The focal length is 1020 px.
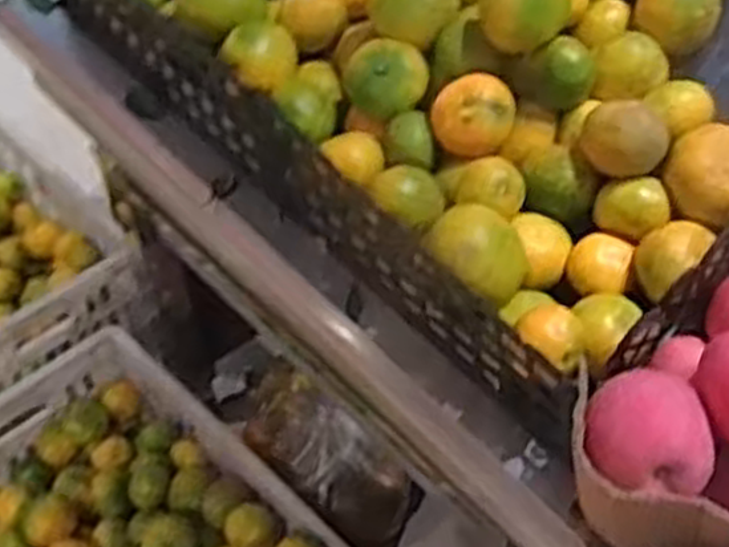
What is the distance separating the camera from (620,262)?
78.9cm

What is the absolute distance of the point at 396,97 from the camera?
849 mm

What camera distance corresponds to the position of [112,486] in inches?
55.39

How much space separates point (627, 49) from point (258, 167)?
344 mm

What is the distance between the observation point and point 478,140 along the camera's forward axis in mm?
829

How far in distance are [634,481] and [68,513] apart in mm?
954

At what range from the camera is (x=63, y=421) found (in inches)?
57.73

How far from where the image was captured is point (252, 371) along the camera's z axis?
1850mm

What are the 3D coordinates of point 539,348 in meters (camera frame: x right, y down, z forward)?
(0.123, 0.052, 0.704)

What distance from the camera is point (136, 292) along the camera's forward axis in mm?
1603

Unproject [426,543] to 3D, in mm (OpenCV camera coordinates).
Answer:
(97, 416, 1557)

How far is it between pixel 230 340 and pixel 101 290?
0.683 feet

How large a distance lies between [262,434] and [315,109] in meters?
0.842

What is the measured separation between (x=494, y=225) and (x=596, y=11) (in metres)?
0.240

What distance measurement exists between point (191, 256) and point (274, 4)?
0.633 meters

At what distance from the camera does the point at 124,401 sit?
1.493m

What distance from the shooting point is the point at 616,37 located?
2.742 ft

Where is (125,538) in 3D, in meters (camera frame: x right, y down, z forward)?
(-0.312, 0.350, 1.363)
